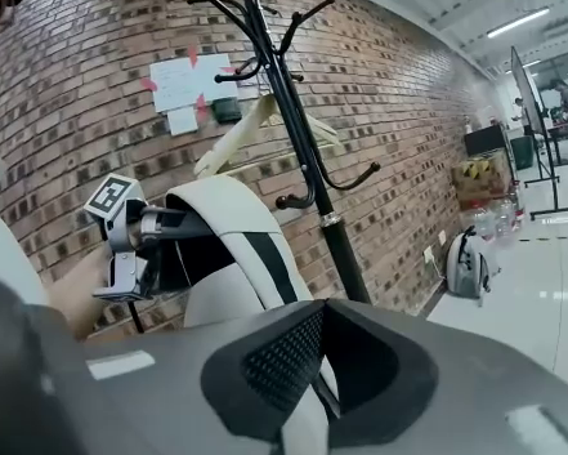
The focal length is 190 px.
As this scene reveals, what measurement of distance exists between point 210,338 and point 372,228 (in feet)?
2.97

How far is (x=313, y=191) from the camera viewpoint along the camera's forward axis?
38.8cm

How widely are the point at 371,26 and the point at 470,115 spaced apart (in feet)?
5.75

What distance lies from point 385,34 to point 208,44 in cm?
137.0

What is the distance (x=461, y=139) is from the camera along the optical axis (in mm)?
1303

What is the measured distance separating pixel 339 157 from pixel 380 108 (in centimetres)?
48.0

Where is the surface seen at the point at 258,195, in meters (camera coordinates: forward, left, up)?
(0.682, 0.091, 0.111)

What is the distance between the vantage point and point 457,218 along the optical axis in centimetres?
120.3

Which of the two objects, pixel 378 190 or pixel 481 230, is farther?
pixel 481 230

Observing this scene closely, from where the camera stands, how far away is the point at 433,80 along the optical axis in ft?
3.79

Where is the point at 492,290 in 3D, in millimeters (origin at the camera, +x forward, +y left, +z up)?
(825, -1354, -486)

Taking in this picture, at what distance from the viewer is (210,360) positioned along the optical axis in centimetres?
6.1

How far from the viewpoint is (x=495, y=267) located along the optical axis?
865 mm

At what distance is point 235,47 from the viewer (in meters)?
0.62

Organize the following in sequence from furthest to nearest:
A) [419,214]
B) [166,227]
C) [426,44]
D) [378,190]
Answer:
[426,44] → [419,214] → [378,190] → [166,227]

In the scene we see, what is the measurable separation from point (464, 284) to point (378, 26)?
202.7 centimetres

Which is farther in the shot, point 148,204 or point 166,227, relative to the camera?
point 148,204

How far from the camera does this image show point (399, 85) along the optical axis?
96.1 cm

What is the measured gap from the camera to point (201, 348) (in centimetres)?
6.8

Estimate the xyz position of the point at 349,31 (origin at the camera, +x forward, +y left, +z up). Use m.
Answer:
(0.818, -0.343, 1.225)

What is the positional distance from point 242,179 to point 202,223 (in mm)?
436

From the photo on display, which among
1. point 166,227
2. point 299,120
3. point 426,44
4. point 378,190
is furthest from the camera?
point 426,44

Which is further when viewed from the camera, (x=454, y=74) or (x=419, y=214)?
(x=454, y=74)
